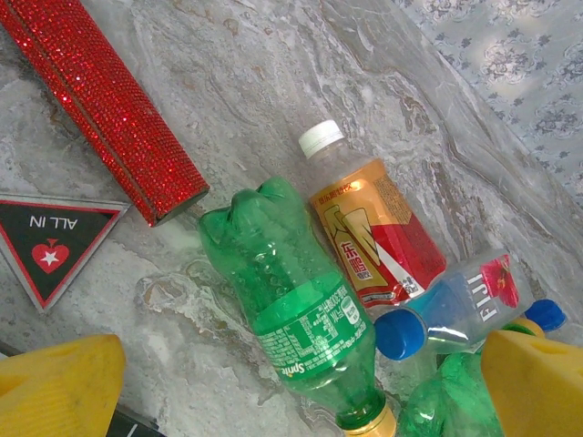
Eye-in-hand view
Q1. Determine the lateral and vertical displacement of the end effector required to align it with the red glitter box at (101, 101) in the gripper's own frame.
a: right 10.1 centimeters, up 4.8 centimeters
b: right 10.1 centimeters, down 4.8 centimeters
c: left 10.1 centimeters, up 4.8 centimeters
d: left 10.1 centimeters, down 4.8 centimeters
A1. c

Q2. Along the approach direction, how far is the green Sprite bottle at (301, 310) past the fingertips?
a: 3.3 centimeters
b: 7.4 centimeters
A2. b

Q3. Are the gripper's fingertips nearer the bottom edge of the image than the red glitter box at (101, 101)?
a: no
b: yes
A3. b

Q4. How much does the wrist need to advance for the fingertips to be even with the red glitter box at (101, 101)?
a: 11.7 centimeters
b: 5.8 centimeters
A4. a

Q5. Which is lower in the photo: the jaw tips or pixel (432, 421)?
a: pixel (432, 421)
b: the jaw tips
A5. a

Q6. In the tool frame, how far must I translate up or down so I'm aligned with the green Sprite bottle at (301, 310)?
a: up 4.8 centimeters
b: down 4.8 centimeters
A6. b

